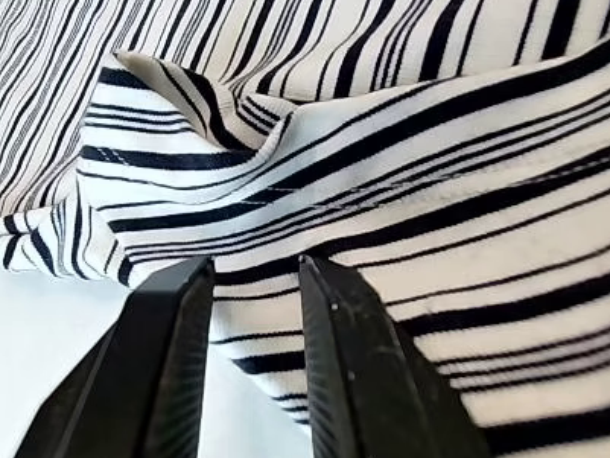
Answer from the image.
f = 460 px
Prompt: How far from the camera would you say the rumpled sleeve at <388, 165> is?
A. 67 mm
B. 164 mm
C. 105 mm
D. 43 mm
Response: C

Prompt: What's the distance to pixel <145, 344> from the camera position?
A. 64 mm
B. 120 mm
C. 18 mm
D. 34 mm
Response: A

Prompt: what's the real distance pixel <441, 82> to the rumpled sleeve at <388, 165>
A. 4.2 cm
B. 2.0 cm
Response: B

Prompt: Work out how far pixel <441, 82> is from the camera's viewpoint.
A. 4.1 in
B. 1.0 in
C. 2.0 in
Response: A

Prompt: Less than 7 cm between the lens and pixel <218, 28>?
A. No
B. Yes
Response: A

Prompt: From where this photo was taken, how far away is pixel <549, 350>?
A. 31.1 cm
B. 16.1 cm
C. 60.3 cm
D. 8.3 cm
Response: D

